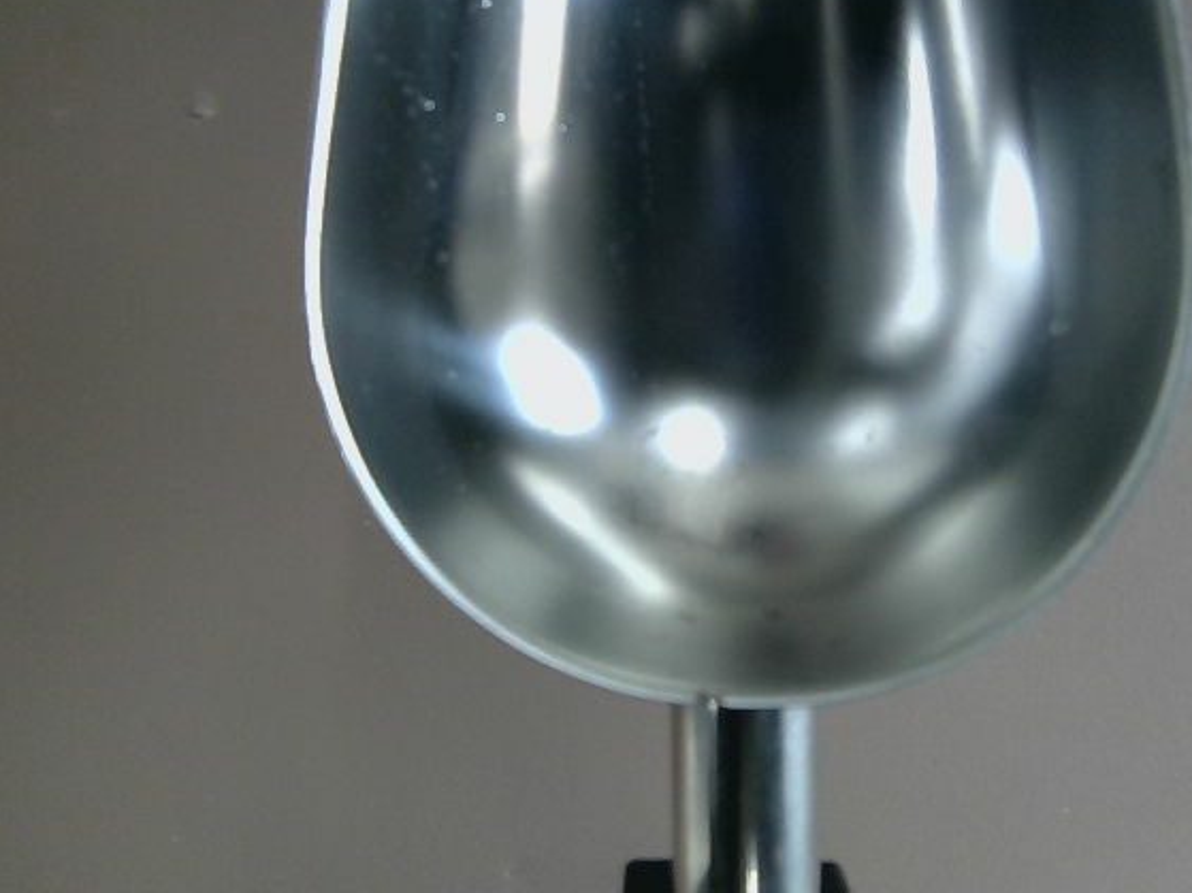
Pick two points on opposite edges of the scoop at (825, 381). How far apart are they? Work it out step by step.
Real size: about 11.2 cm
Endpoints: (320, 381), (1176, 381)
Size in the image = 1176 - 320 = 856 px
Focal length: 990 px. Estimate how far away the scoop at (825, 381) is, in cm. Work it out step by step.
Distance from the camera = focal length * real size / size in the image = 990 * 11.2 / 856 = 13.0 cm
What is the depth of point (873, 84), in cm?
13.4
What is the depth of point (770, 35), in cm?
13.4
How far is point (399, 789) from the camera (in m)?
0.289
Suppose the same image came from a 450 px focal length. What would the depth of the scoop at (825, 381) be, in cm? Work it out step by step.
Distance from the camera = focal length * real size / size in the image = 450 * 11.2 / 856 = 5.9 cm
